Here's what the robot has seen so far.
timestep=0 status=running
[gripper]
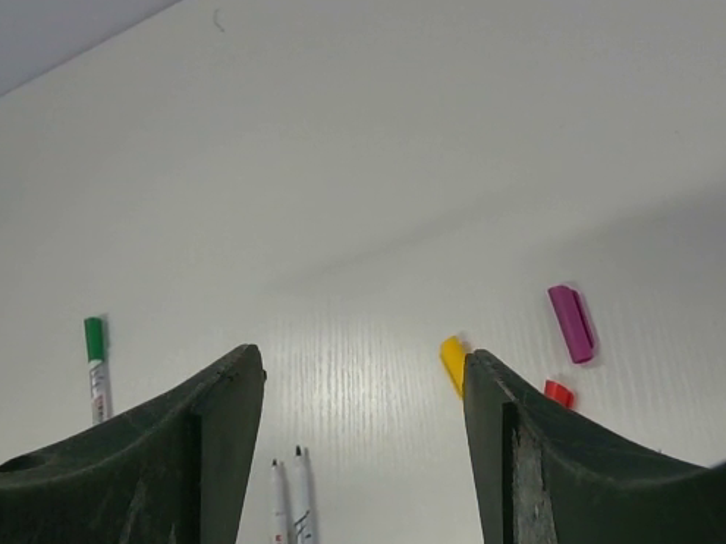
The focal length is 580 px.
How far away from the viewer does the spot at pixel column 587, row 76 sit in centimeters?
34.8 cm

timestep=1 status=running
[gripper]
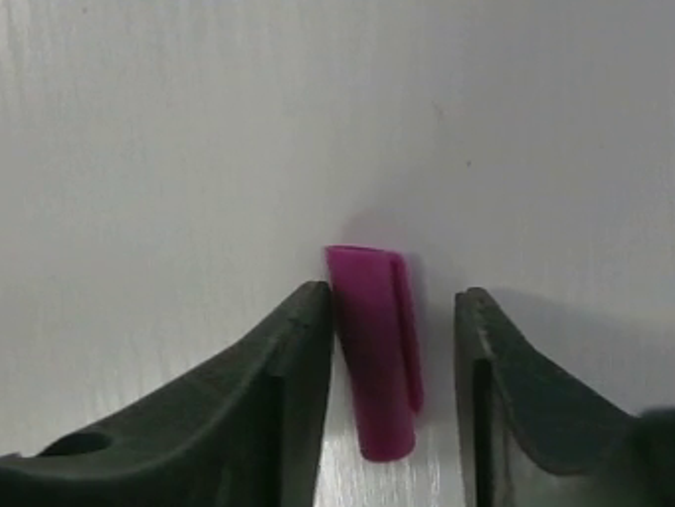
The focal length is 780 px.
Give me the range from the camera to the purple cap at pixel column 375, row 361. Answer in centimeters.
14.9 cm

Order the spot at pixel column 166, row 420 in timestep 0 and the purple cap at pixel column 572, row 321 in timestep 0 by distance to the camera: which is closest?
The spot at pixel column 166, row 420 in timestep 0

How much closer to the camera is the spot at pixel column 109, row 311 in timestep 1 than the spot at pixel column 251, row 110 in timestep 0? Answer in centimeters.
32.2 cm

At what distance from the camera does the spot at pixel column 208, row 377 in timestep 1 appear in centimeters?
9.9 cm

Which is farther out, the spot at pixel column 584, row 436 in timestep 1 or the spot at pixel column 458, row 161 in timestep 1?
The spot at pixel column 458, row 161 in timestep 1

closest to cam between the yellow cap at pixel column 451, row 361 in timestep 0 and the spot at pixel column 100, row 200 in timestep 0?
The yellow cap at pixel column 451, row 361 in timestep 0

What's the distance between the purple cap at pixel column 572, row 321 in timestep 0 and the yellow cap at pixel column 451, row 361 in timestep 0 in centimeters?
6.9 cm

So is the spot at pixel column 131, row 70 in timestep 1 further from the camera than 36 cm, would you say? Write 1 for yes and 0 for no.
0

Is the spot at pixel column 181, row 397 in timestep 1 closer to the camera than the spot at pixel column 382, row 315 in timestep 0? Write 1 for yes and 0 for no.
1

